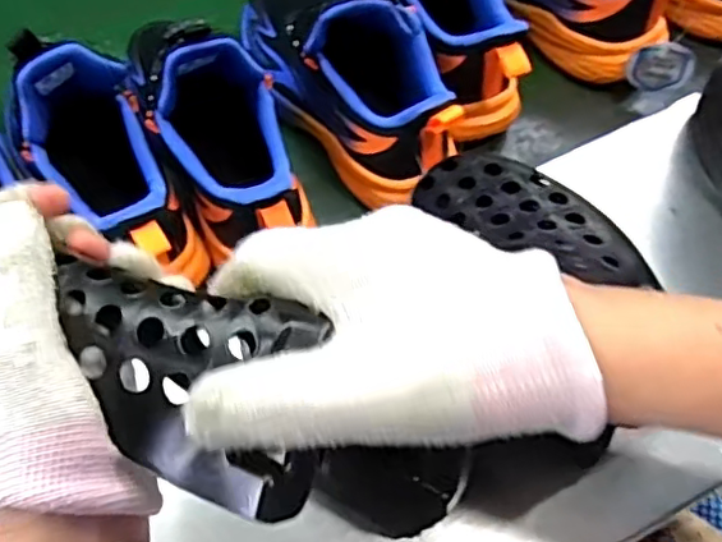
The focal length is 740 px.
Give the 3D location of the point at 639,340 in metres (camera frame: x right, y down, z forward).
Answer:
(0.077, 0.019, 0.212)

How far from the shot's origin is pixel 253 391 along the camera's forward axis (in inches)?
8.22

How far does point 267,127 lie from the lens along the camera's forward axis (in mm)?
485

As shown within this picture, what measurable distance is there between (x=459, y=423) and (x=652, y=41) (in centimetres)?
47.1

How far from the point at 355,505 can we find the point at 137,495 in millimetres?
221

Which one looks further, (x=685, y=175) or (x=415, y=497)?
(x=685, y=175)

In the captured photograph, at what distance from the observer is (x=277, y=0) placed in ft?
1.909

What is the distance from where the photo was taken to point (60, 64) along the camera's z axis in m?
0.433

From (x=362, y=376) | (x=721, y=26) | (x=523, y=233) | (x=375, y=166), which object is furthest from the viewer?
(x=721, y=26)

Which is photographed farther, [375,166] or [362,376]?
[375,166]

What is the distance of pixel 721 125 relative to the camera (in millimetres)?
533

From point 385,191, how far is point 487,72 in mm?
109

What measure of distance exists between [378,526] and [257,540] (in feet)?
0.234

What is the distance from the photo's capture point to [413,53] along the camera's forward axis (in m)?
0.511

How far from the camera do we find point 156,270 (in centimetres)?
28.3

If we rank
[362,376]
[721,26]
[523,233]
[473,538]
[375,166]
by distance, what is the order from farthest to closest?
[721,26] > [375,166] > [473,538] > [523,233] > [362,376]

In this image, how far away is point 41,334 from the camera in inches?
9.02

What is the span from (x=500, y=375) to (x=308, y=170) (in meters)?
0.403

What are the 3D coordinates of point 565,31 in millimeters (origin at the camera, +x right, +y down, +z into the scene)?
(163, -192, 606)

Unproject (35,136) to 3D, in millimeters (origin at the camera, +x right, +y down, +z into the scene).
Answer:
(-200, -83, 442)

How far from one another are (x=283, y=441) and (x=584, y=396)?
3.34 inches

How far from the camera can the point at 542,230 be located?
35.6 cm

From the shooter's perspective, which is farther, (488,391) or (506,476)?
(506,476)
